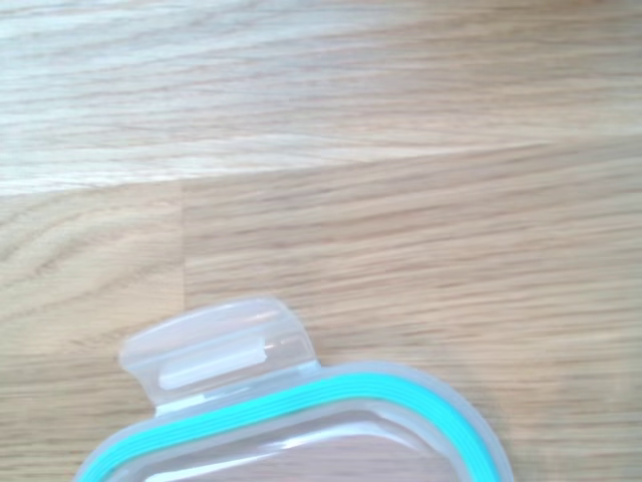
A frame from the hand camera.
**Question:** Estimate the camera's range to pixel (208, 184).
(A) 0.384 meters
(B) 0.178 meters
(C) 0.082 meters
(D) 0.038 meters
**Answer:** (B)

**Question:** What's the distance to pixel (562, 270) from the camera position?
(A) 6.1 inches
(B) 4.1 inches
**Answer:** (A)

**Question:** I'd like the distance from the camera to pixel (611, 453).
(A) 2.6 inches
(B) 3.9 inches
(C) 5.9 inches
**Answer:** (C)

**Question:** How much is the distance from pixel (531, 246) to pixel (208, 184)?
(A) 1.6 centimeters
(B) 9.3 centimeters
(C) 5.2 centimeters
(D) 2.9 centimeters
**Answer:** (B)

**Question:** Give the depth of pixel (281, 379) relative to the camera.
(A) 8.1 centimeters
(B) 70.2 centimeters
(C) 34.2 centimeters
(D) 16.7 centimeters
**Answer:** (D)

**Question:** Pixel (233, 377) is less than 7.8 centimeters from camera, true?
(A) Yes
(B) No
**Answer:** (B)

